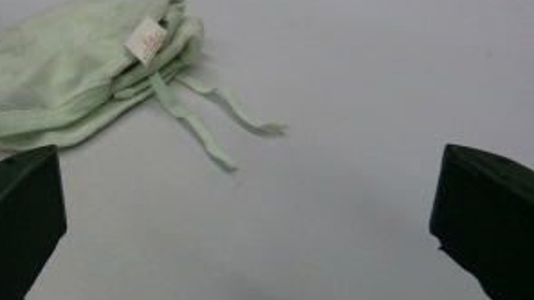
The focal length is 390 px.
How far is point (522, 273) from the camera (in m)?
0.070
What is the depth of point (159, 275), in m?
0.148
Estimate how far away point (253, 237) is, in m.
0.159
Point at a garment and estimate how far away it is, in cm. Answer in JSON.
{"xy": [40, 87], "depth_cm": 20.8}
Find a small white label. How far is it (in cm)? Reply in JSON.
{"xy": [145, 38], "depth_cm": 20.4}
